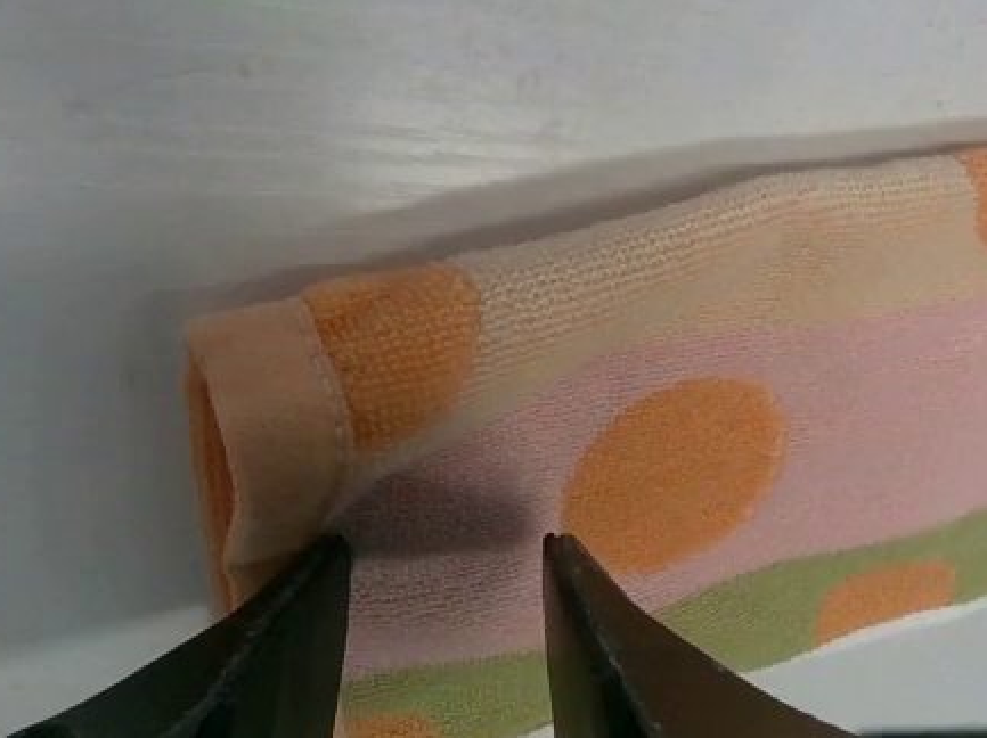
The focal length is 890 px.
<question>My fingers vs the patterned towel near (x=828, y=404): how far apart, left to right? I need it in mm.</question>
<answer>74 right</answer>
